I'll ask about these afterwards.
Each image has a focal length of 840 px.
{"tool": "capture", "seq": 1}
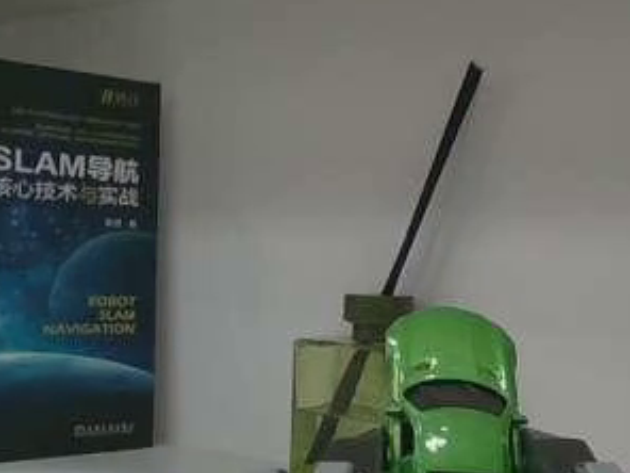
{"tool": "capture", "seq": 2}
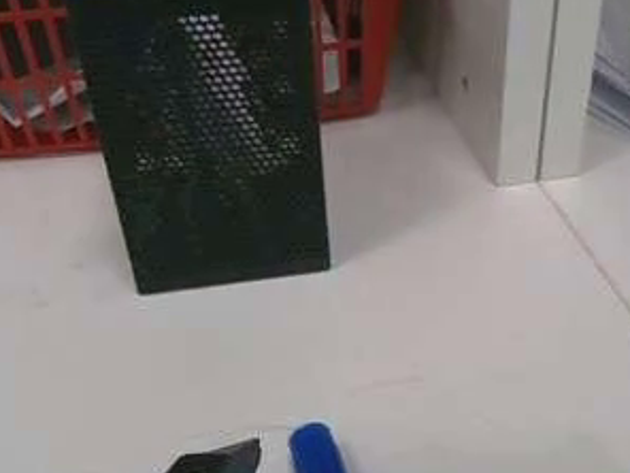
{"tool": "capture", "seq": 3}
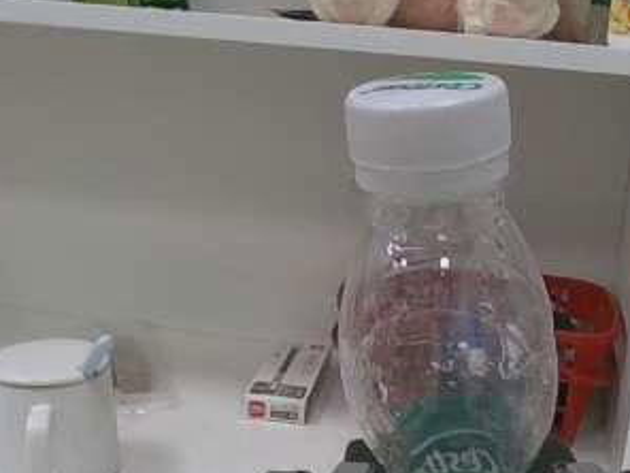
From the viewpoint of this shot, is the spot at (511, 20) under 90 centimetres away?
yes
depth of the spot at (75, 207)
95.5 centimetres
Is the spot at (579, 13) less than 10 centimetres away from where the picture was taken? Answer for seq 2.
no
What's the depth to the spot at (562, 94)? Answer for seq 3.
79.4 centimetres
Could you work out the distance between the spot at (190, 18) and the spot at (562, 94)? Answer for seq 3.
37.2 centimetres
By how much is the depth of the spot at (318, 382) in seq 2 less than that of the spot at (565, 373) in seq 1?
17.6 centimetres
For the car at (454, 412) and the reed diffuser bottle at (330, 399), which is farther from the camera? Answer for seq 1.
the reed diffuser bottle
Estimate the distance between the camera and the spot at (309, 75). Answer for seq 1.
54.9 centimetres
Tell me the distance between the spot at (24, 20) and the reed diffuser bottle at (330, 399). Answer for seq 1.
42.4 centimetres
